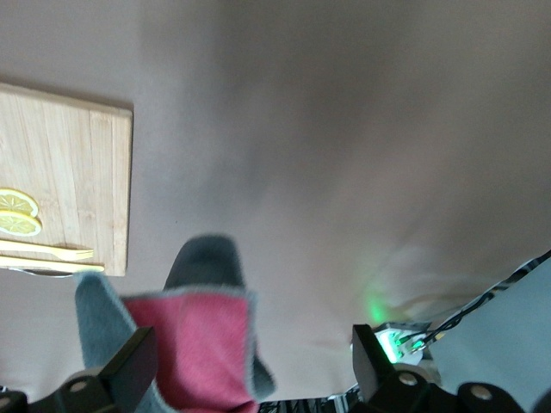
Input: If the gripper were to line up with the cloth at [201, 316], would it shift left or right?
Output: Left
